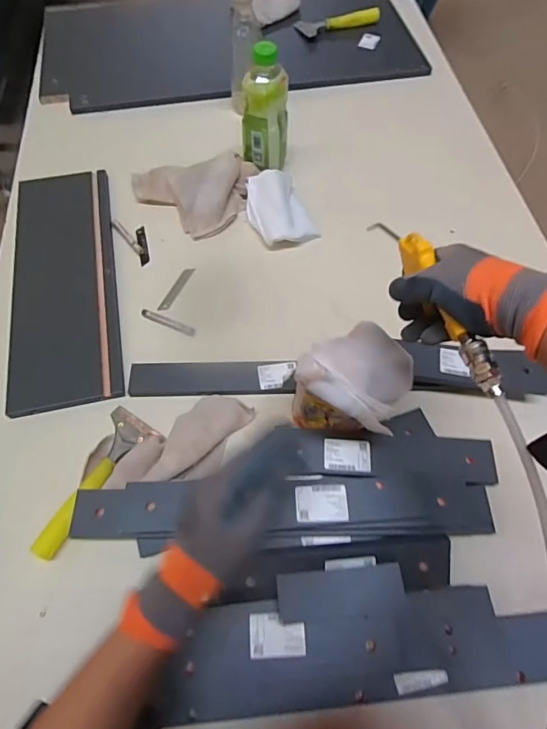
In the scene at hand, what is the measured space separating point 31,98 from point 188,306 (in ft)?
2.348

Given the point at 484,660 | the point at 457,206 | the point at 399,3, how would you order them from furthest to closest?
the point at 399,3 > the point at 457,206 > the point at 484,660

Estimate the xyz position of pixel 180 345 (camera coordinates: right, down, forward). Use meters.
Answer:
(-0.154, -0.031, 0.720)

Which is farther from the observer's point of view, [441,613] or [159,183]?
[159,183]

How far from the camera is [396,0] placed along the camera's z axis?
123.5 centimetres

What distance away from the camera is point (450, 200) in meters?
0.876

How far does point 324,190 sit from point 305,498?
67.2cm

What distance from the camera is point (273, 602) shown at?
492 millimetres

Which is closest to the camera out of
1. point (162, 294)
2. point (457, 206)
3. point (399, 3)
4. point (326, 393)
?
point (326, 393)

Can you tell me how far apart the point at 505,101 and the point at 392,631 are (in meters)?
2.428

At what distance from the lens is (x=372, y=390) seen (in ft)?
1.594

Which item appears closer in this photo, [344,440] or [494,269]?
[494,269]

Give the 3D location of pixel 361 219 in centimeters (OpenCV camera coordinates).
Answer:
(18.3, -29.9, 90.2)

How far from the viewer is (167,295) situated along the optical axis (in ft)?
2.532

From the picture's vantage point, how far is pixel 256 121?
792 millimetres

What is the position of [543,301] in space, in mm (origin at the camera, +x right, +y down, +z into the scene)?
(192, -44, 309)

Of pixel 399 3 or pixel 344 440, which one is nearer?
pixel 344 440

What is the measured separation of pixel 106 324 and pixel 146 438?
0.219 meters

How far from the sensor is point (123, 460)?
0.606 m

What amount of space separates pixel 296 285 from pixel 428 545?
50.5cm

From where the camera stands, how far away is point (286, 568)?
515mm

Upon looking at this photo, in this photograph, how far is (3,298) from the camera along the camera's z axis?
0.741m

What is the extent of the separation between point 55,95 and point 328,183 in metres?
0.678
